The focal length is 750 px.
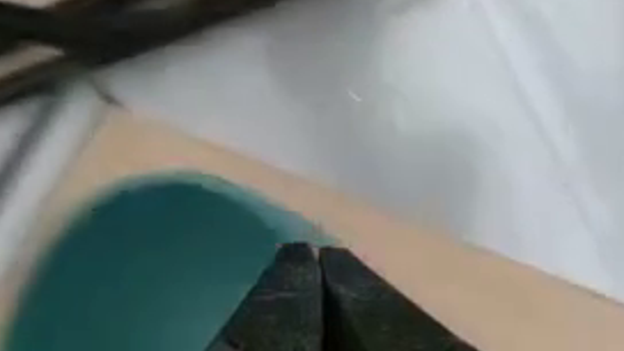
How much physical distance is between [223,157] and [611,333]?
163mm

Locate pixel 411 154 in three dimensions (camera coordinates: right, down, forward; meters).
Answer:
(0.061, -0.013, 0.471)

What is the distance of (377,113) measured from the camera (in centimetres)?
48.9

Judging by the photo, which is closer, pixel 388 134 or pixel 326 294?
pixel 326 294

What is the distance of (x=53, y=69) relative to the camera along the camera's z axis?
1.818 feet

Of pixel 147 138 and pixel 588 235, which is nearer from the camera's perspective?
pixel 147 138

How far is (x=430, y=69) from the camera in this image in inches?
19.44

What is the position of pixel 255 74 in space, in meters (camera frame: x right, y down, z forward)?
(-0.041, -0.072, 0.527)

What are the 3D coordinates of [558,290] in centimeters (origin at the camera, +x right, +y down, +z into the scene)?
(8.7, 4.0, 27.4)

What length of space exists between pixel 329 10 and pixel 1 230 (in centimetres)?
28.4

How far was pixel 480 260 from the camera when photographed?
28.5 centimetres

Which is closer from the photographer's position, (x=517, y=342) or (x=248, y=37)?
(x=517, y=342)

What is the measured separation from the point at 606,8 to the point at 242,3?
24.6 centimetres

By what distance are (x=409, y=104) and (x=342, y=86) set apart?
0.157ft

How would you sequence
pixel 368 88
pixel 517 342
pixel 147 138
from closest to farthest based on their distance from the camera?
1. pixel 517 342
2. pixel 147 138
3. pixel 368 88

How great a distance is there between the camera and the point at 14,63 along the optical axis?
564mm

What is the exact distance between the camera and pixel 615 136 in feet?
1.460

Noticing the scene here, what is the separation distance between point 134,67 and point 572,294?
1.265ft

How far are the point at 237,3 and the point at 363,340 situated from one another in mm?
494

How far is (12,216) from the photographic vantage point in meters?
0.521

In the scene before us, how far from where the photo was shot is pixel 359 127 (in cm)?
48.8

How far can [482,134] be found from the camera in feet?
1.528

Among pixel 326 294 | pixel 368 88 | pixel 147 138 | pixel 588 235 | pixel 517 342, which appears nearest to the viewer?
pixel 326 294
